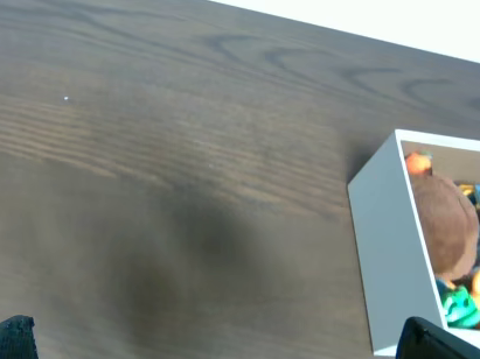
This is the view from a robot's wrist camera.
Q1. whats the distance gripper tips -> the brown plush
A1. Close to 30.3cm.

